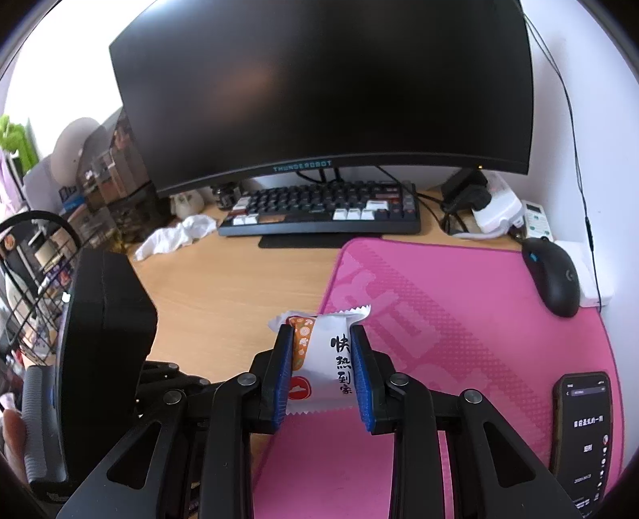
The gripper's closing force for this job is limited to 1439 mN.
<question>the depth at the surface at column 470, row 305? A rough figure will do. Answer in a sentence.</question>
<answer>From the viewpoint of this photo, the surface at column 470, row 305 is 20 centimetres away.</answer>
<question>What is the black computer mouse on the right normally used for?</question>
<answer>It is normally used to move a pointer and select items on a computer.</answer>
<question>How far from the camera would you say the large monitor seen at column 320, row 78 is? A rough figure will do. Answer in a sentence.</question>
<answer>The z-distance from the camera to the large monitor seen at column 320, row 78 is 20 centimetres.</answer>
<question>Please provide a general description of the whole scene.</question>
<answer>The photo shows a wooden desk with a curved screen, a keyboard, a pink mat, a computer mouse and a phone. A black gripper with blue pads is positioned around a small white packet in the foreground. Assorted items and a black wire basket are visible on the left.</answer>
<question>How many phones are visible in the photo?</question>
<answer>There is one phone visible.</answer>
<question>Estimate the camera's range to the black keyboard seen at column 320, row 207. A rough figure will do. Answer in a sentence.</question>
<answer>In camera coordinates, the black keyboard seen at column 320, row 207 has a depth of 34 centimetres.</answer>
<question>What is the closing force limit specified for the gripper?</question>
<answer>1439 mN</answer>
